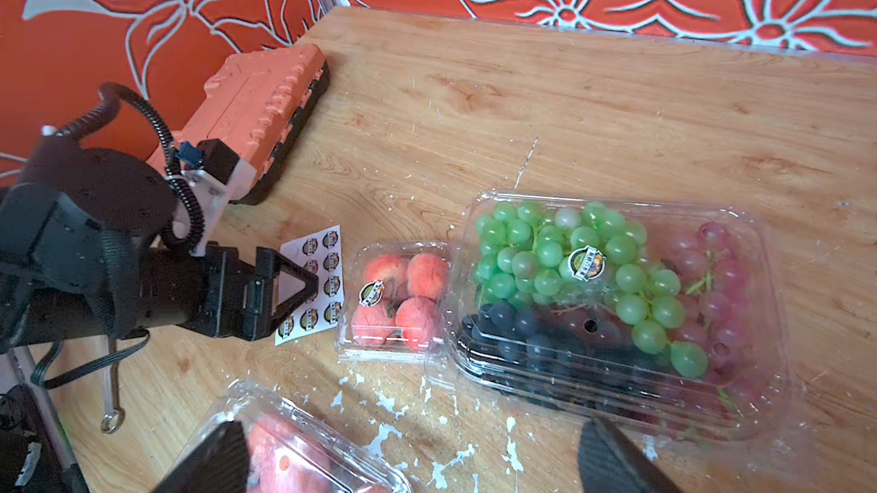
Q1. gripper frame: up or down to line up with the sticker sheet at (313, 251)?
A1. Down.

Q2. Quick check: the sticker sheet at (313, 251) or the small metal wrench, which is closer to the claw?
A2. The sticker sheet.

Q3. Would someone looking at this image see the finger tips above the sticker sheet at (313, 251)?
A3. No.

